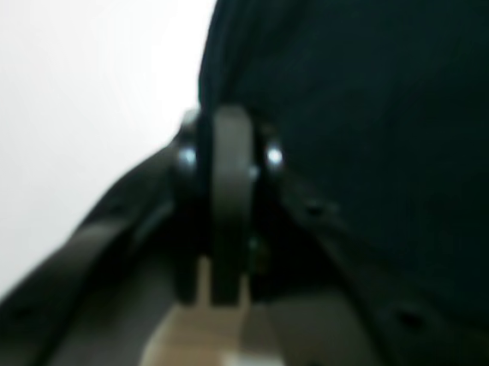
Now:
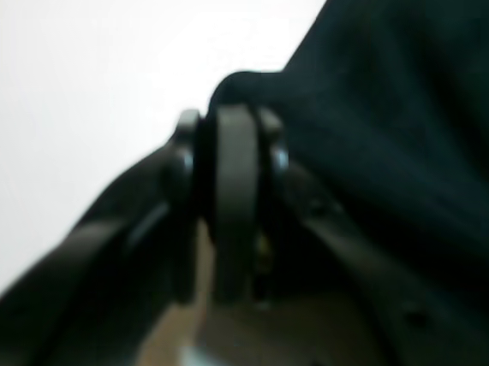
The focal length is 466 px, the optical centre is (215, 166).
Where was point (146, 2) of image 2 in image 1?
out of view
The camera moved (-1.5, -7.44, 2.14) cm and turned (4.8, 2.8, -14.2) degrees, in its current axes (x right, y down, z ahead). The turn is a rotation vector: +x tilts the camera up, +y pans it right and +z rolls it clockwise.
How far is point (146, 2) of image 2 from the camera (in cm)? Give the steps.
In image 1: out of view, so can't triangulate
Depth by eye ≈ 19.1 cm
